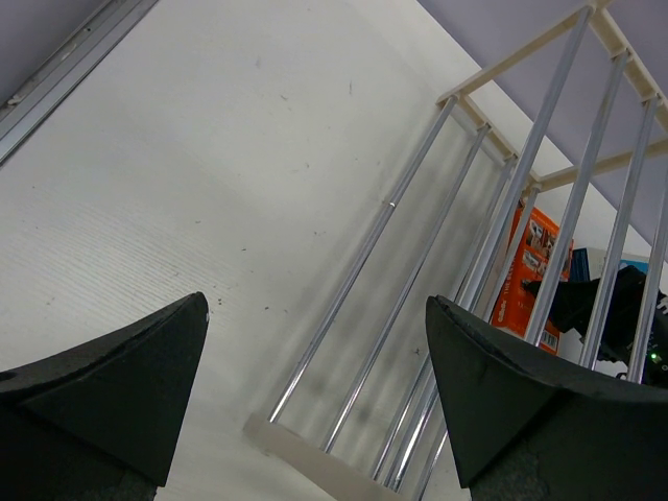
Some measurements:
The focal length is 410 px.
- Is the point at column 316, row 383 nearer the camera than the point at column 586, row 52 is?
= yes
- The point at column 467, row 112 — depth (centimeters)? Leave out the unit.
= 53.9
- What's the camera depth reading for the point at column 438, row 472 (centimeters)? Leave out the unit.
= 43.4
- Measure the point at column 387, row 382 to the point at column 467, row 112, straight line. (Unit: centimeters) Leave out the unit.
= 36.2
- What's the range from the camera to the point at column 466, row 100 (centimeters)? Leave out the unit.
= 52.7
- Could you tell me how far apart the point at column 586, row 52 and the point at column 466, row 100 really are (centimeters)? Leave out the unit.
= 15.5
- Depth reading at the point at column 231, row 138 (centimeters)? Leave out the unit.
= 38.0
